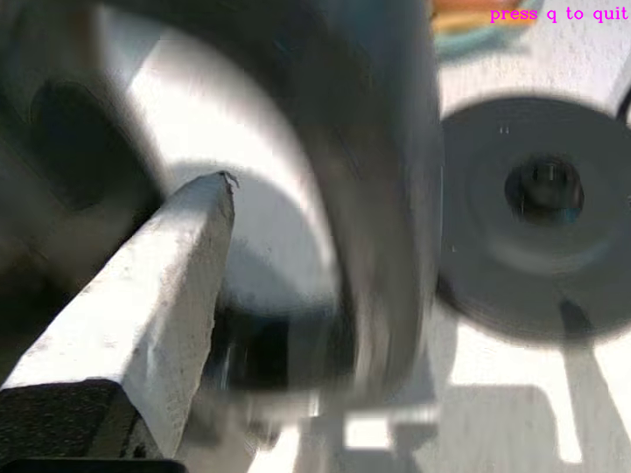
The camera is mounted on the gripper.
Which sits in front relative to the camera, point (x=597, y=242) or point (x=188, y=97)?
Point (x=597, y=242).
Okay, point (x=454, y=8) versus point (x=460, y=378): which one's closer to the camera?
Point (x=460, y=378).
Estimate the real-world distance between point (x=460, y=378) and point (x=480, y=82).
Around 0.186 meters.
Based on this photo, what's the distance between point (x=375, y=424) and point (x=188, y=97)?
Around 0.224 meters.
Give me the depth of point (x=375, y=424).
Around 0.234 meters.
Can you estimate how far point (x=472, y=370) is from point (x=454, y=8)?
Around 0.217 meters.
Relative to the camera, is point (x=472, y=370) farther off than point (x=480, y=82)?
No.
